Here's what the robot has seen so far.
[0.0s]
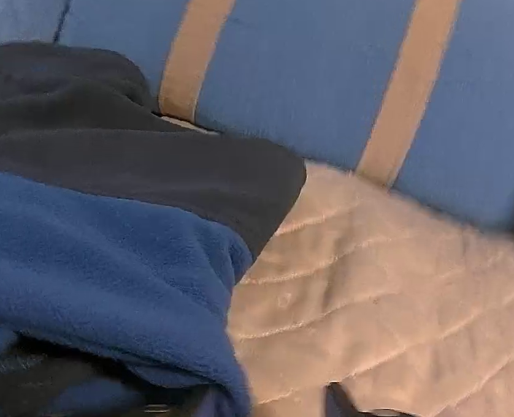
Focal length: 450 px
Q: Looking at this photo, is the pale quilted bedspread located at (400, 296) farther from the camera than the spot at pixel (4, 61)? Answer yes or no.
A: no
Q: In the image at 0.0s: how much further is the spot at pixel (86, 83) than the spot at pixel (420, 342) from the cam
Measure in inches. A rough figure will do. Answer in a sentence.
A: The spot at pixel (86, 83) is 3 in farther back.
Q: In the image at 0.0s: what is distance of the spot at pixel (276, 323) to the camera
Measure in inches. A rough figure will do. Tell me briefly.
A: Roughly 10 in from the viewpoint.
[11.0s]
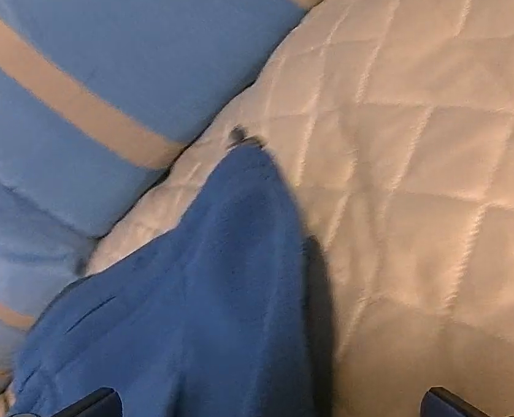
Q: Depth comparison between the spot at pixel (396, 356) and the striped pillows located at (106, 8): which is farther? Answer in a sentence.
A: The striped pillows located at (106, 8) are more distant.
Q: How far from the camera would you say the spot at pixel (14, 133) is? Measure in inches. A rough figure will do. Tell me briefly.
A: Roughly 17 in.
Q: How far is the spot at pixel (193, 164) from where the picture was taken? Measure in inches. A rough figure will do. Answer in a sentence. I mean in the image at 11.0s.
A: It's roughly 16 in from the lens.
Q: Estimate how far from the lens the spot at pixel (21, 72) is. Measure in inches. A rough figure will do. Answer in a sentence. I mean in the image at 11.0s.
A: The spot at pixel (21, 72) sits about 16 in away.
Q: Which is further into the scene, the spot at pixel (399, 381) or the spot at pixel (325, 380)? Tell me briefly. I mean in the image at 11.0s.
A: The spot at pixel (325, 380), by depth.
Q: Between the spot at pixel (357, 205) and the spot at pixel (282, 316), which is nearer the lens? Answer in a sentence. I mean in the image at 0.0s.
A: The spot at pixel (282, 316) sits closer.
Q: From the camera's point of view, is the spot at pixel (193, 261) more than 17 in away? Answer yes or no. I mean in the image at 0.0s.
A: no
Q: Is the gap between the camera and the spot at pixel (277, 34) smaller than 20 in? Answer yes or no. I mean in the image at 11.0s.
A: yes
